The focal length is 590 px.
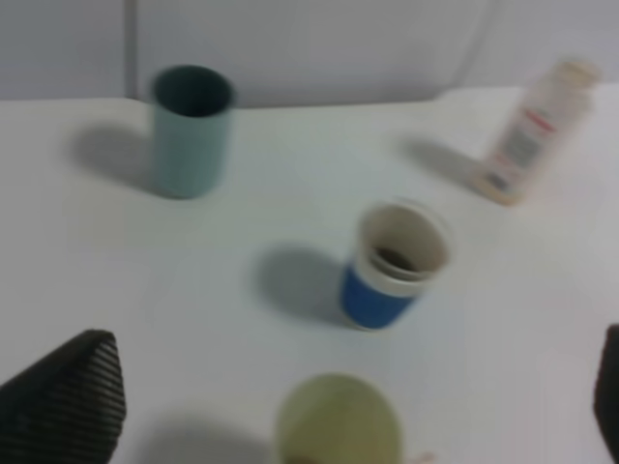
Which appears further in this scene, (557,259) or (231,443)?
(557,259)

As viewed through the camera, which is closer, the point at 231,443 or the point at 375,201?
the point at 231,443

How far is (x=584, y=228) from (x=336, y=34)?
339 mm

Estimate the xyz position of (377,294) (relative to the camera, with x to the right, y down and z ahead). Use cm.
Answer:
(5.1, 4.9, 43.1)

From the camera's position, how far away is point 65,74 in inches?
22.36

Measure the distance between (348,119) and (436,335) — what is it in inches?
11.40

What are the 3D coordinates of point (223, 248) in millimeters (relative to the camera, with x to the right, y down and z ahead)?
(-72, 18, 503)

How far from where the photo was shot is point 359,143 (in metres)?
0.656

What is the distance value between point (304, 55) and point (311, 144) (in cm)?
9.2

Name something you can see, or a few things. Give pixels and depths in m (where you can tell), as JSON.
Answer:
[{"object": "bottle", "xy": [531, 135], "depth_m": 0.548}, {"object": "teal cup", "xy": [191, 130], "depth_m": 0.469}, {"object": "blue-banded cup", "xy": [396, 266]}, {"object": "pale green cup", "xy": [338, 425]}]

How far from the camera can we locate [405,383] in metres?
0.459

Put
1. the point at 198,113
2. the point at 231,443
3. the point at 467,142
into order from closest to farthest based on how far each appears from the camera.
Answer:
the point at 231,443, the point at 198,113, the point at 467,142

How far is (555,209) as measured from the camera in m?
0.657

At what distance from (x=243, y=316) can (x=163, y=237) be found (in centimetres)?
10.0

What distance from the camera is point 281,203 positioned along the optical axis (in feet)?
1.834

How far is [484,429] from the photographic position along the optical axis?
17.59 inches

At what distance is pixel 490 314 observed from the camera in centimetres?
53.1

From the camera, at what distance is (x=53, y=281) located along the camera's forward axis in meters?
0.447
